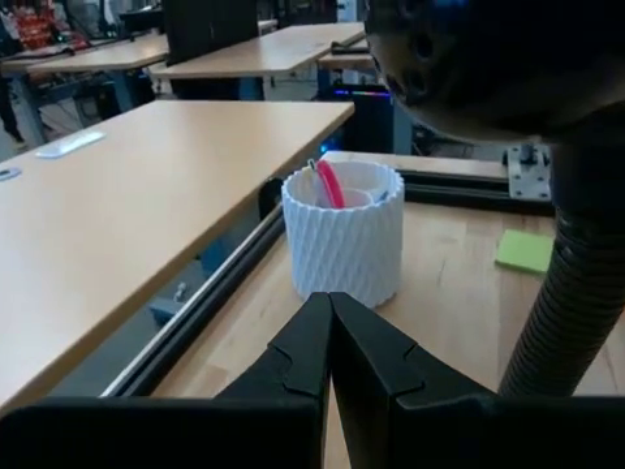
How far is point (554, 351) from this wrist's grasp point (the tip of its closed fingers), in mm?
60

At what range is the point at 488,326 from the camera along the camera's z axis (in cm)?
39.8

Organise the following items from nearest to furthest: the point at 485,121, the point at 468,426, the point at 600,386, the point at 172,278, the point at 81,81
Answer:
the point at 468,426
the point at 485,121
the point at 600,386
the point at 172,278
the point at 81,81

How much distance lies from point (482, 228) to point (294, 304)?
0.874 feet

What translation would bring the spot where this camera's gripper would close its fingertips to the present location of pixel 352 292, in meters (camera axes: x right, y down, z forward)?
(0.032, 0.035, 0.292)

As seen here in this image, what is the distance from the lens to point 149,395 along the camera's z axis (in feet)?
1.145

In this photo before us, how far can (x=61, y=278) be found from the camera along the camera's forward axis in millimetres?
537

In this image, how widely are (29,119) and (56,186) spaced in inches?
98.42

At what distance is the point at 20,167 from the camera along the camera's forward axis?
92.1 cm

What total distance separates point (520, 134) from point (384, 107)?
2.080m

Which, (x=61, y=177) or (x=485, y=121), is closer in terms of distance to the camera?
(x=485, y=121)

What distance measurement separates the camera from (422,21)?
2.27 inches

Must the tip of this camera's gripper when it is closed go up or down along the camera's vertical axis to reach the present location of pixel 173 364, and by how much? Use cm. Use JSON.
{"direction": "down", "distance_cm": 9.8}

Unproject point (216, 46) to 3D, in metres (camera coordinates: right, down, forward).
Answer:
(-0.532, -1.042, 2.315)

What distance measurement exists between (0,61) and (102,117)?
648mm

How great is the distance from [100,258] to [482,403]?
617mm

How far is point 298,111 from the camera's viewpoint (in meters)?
1.128

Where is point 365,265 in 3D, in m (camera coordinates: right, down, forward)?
(0.047, 0.028, 0.385)

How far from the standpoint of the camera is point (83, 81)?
9.084 feet

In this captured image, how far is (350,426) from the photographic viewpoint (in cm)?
8.2

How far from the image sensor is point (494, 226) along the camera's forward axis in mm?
542

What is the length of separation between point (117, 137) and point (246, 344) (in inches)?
34.23

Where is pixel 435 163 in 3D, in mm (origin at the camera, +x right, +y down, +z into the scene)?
(204, -118, 711)

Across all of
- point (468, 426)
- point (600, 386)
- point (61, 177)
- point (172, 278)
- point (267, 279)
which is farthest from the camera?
point (61, 177)

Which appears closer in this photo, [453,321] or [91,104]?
[453,321]

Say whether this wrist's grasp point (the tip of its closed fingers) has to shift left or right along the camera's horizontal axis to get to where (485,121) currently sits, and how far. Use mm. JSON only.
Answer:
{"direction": "right", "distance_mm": 20}

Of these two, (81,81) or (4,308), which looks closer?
(4,308)
